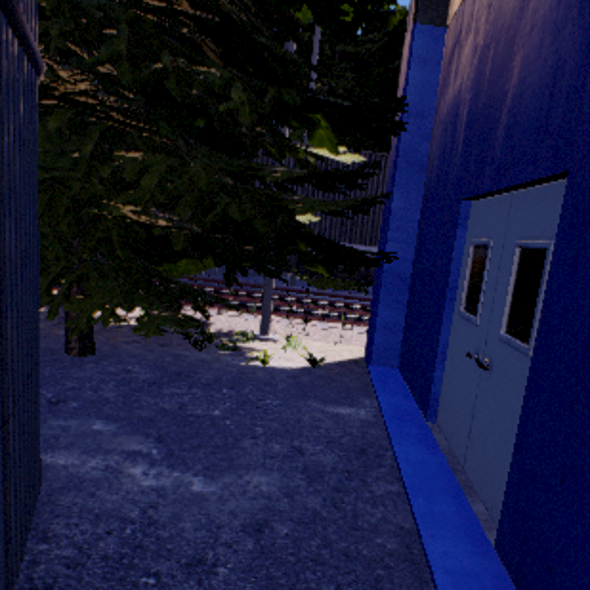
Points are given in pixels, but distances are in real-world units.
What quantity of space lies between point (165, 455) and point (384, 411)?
9.63 ft

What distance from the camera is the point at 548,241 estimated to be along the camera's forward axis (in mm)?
4079

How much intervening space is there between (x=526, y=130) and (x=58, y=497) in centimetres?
432

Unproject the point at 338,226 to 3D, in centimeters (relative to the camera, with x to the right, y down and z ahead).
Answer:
(126, -170, 1702)

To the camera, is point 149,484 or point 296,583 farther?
point 149,484

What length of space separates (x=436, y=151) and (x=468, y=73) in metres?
1.67

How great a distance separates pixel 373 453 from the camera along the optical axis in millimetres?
5781

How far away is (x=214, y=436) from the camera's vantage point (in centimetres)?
588

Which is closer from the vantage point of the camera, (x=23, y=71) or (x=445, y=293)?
(x=23, y=71)

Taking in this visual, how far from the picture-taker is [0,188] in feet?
9.34

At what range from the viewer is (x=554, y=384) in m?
3.34

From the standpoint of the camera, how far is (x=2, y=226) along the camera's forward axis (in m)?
2.88

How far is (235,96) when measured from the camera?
7.10 m

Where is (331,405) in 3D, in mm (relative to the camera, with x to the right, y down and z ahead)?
(463, 1400, 7389)

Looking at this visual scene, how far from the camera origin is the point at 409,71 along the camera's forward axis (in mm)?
9509

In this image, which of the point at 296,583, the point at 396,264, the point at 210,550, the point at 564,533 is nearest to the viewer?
the point at 564,533

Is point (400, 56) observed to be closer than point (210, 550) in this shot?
No

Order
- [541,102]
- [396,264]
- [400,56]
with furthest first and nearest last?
[400,56] → [396,264] → [541,102]

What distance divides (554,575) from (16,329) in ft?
10.0

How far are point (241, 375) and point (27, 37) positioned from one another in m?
5.66

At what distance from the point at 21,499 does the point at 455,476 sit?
351 cm

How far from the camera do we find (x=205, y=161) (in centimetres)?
721

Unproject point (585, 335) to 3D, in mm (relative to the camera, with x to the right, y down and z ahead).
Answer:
(1513, 218, 3063)
